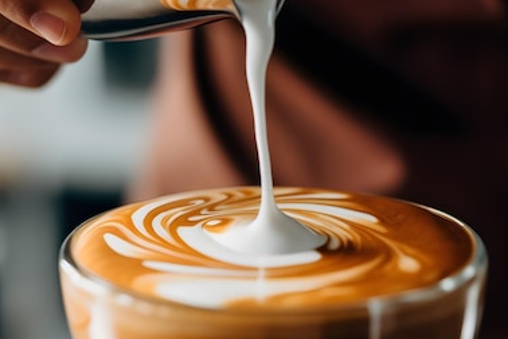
### Depth estimate for the glass cup rim, please. In mm, please. Leave out the unit.
338

### Quick one: depth of the surface at (462, 279) in mm? Leave out the unit.
355

### Depth of the surface at (256, 242) from the viewer in mm? Leave out the unit.
374

### The surface at (273, 252) — depth in mm? Leave out the unit.
370

### How far is the surface at (222, 300) from me, looking through this camera in mm? Leave out the unit.
344

### I want to know how far the glass cup rim at (312, 310) is from the surface at (273, 252). In mm, please. Leave out the unit.
36

